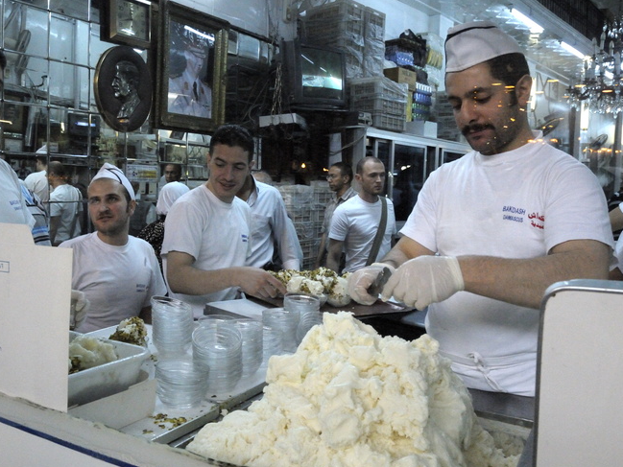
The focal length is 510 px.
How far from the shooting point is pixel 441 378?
0.84m

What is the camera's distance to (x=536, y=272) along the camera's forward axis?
3.65 ft

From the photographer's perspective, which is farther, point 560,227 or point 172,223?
point 172,223

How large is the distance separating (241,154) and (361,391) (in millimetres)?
1613

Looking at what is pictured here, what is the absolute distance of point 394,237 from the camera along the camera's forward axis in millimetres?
2099

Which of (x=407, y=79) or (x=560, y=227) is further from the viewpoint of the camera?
(x=407, y=79)

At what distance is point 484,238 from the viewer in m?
1.37

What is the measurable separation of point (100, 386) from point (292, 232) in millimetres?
1769

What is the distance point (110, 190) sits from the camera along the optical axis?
2041 mm

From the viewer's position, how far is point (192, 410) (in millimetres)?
1027

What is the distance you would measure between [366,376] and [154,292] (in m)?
1.81

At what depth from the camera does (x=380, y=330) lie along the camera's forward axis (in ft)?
8.28

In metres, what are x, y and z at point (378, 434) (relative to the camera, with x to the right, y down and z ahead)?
(0.09, 0.27, 0.70)

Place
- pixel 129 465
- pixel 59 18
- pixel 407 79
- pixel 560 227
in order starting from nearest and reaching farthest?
pixel 129 465 → pixel 560 227 → pixel 59 18 → pixel 407 79

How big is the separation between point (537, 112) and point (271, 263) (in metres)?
1.71

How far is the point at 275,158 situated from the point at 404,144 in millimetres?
574

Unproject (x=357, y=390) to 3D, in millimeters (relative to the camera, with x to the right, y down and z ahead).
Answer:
(63, 216, 707)

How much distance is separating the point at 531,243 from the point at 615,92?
1.46 feet

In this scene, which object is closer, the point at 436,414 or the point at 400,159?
the point at 436,414

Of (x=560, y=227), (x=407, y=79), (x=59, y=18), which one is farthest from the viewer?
(x=407, y=79)

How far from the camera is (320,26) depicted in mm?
2127

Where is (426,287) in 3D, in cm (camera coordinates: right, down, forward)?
(26, 12, 115)

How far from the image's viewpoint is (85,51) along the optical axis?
6.19 ft
